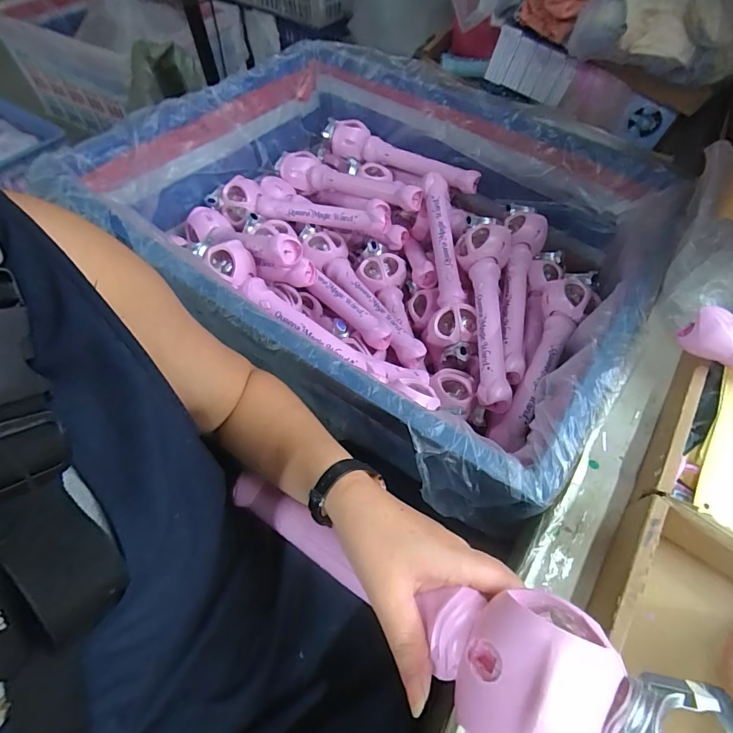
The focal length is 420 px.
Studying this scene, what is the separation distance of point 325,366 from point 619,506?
0.313 meters

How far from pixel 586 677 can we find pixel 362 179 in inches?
32.11

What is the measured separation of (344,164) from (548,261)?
0.474 metres

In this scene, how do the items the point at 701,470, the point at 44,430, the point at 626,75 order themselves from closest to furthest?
1. the point at 44,430
2. the point at 701,470
3. the point at 626,75

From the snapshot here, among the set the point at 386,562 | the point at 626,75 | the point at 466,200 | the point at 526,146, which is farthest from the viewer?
the point at 466,200

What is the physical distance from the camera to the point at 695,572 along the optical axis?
35.5 centimetres

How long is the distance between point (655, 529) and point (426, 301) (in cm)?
53.1

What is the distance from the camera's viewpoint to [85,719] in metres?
0.233

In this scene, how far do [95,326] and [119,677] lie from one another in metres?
0.191

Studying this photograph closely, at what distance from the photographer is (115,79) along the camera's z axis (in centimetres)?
140.3

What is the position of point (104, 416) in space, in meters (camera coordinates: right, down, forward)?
(-0.125, 0.023, 0.210)

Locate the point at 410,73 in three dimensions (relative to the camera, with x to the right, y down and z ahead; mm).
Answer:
(84, -556, 767)

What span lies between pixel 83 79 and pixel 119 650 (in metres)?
1.927

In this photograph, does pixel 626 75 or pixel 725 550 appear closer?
pixel 725 550

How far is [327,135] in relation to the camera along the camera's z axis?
89.4 centimetres

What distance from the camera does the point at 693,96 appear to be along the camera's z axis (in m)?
0.608

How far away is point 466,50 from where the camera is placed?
0.809 meters

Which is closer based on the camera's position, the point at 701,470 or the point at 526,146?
the point at 701,470

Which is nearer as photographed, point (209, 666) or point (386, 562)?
point (386, 562)

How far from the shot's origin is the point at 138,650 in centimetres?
24.6

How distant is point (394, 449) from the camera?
491 millimetres

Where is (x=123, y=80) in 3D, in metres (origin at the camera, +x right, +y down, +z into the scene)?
(-0.787, -0.934, 1.378)

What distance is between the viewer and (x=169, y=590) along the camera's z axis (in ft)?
0.826
